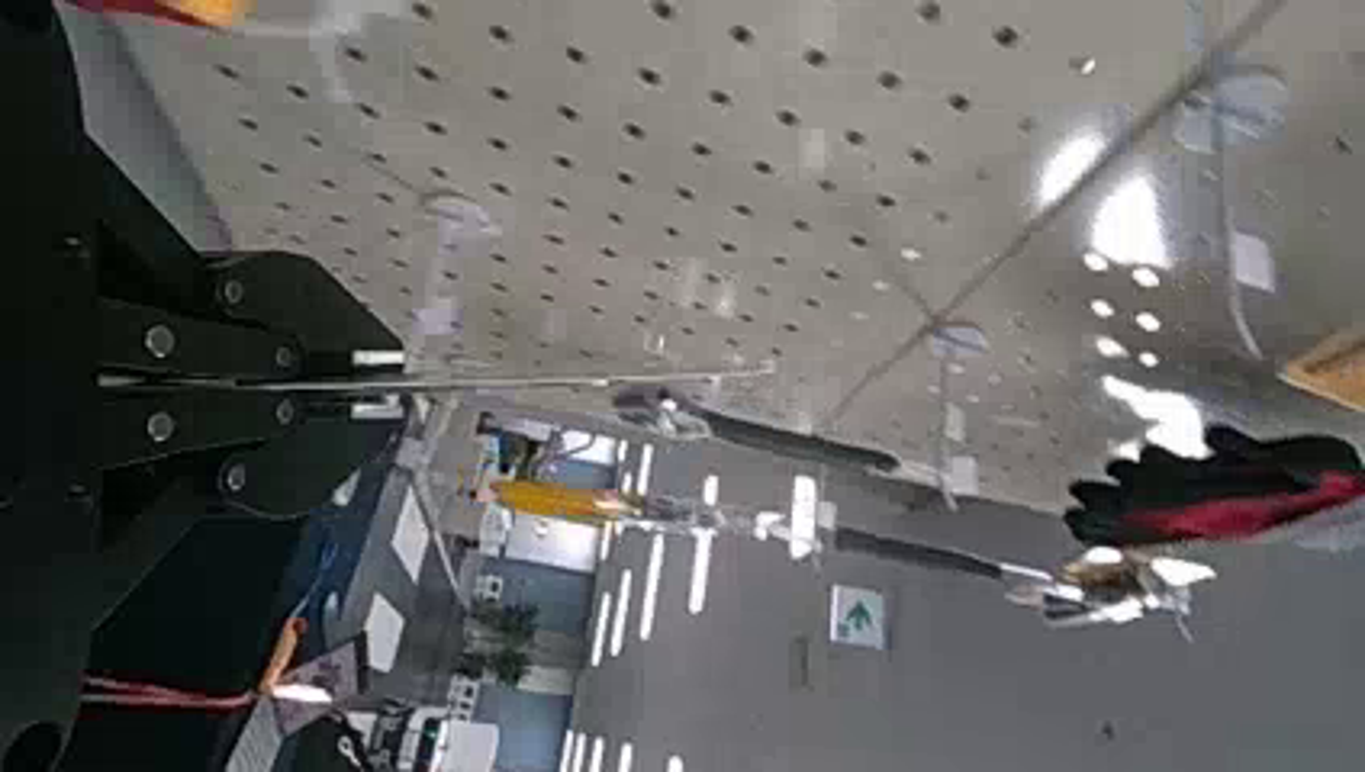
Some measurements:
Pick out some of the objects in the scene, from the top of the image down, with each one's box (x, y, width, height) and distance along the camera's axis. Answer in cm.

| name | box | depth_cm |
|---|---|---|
| white perforated pegboard | [126, 0, 1239, 508] | 33.5 |
| black and red glove | [1066, 425, 299, 122] | 36.8 |
| green potted plant | [486, 647, 45, 41] | 570.0 |

